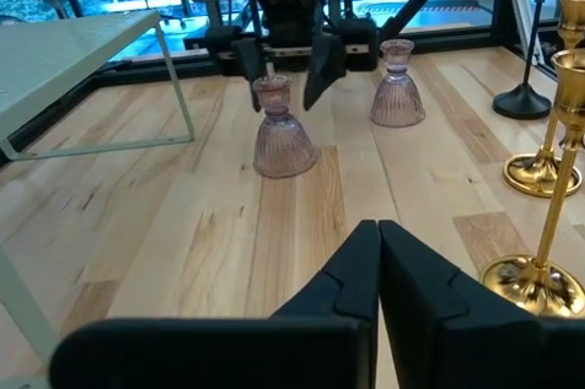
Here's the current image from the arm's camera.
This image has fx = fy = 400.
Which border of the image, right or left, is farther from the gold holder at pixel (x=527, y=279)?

left

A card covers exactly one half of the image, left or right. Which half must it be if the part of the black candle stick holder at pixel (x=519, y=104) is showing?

left

